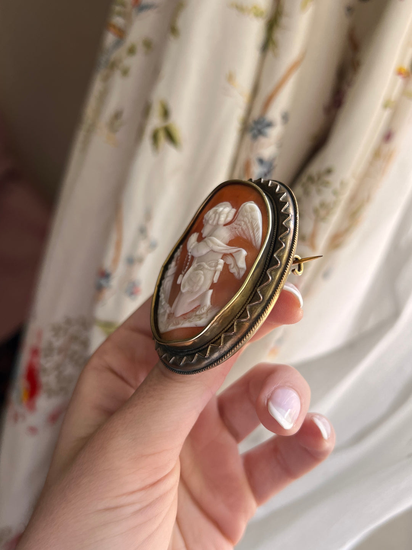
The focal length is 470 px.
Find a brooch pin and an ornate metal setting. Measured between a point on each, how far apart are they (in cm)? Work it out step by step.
Brooch pin: at (225, 273), depth: about 11.8 cm
Ornate metal setting: at (247, 296), depth: about 11.4 cm
Gap in the image plane: about 0.7 cm
Depth gap = 11.8 - 11.4 = 0.4 cm
Total distance = sqrt(gap in the image plane^2 + depth gap^2) = sqrt(0.7^2 + 0.4^2) = 0.8 cm
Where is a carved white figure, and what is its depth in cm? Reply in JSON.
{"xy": [208, 264], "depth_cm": 12.0}
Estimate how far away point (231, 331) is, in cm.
11.4
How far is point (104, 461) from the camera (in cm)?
11.8
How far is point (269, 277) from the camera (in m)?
0.113
